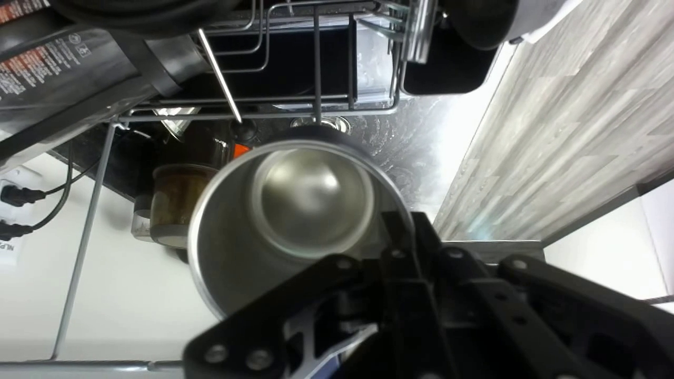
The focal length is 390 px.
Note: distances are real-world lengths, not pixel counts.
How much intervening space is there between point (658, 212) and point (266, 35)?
12.904 feet

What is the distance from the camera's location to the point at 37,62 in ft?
0.73

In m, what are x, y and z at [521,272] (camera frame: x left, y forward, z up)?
(-0.056, 0.117, -0.025)

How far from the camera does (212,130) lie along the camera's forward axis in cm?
54.6

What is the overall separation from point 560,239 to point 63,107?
5042 mm

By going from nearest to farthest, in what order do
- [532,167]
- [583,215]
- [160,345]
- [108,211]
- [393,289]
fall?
1. [393,289]
2. [108,211]
3. [160,345]
4. [532,167]
5. [583,215]

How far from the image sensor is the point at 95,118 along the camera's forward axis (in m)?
0.27

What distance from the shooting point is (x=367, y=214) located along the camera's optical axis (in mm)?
216

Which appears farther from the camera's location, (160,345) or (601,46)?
(601,46)

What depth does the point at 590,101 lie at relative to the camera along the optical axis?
222.9 cm

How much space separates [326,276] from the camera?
113 mm

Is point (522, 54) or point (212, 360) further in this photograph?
point (522, 54)

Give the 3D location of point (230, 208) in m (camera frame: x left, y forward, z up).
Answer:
(0.051, 0.186, -0.008)

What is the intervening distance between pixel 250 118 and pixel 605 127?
2849 millimetres

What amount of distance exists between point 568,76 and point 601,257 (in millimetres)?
2556

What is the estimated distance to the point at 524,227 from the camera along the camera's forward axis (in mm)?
4586

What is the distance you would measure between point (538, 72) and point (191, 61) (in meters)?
2.14

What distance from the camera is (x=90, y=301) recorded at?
0.58 meters

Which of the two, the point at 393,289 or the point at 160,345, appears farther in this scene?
the point at 160,345

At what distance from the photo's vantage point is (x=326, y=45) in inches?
13.00

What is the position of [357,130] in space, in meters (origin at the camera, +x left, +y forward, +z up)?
(-0.035, 0.662, 0.105)

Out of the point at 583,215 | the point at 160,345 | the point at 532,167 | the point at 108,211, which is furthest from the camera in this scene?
the point at 583,215

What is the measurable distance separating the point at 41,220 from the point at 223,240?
39.3 centimetres
